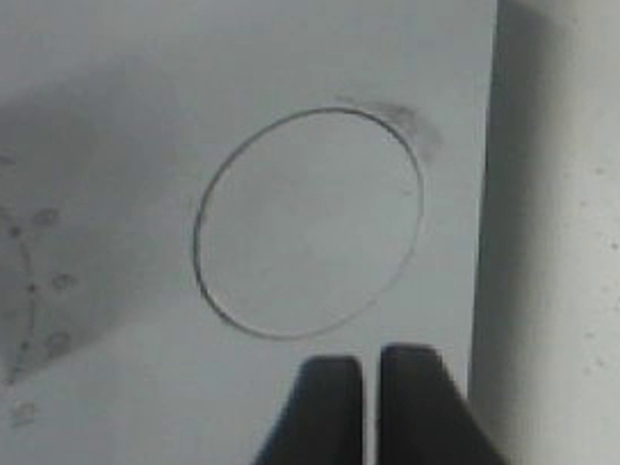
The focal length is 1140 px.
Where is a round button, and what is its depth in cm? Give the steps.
Pixel: (311, 222)
Opposite edges: (226, 309), (395, 140)
Span in the image = √((395 - 226)² + (309 - 140)²) = 239 px
Physical span ≈ 3.3 cm
Depth = focal length × physical span / span in the image = 1140 × 3.3 / 239 = 15.7 cm
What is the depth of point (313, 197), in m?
0.15
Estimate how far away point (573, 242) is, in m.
0.17
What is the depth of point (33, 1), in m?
0.13
